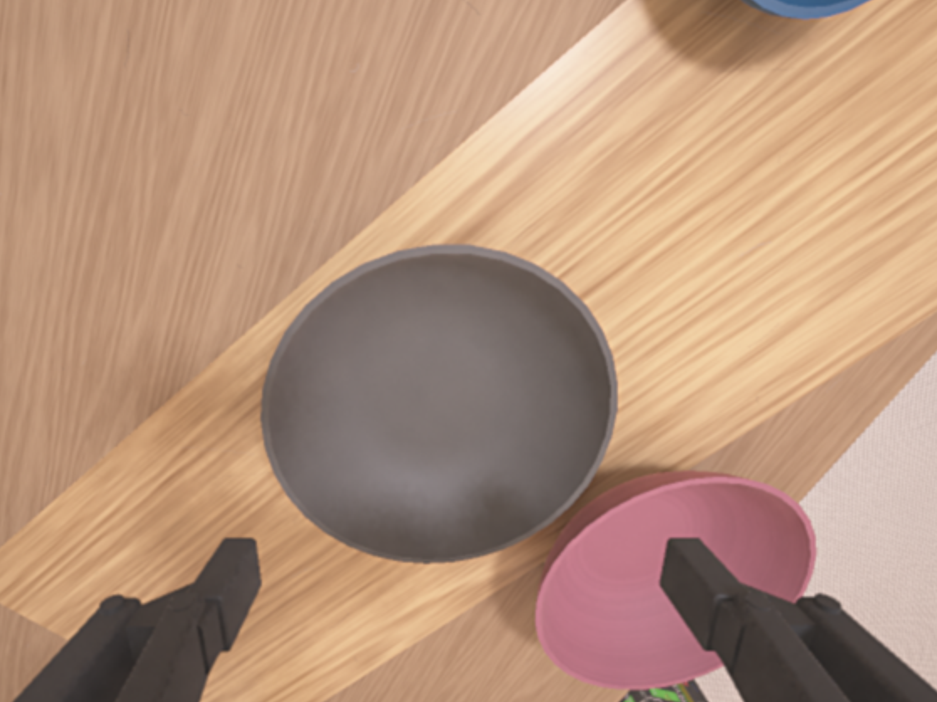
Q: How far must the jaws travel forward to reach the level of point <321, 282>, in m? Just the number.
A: 0.10
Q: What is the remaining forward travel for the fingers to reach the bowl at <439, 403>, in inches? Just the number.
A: 4
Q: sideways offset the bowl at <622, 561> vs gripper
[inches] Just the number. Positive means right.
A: +4
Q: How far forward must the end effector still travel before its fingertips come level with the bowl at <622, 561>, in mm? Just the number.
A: 124
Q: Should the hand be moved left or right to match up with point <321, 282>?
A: left
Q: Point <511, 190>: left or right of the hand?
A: right
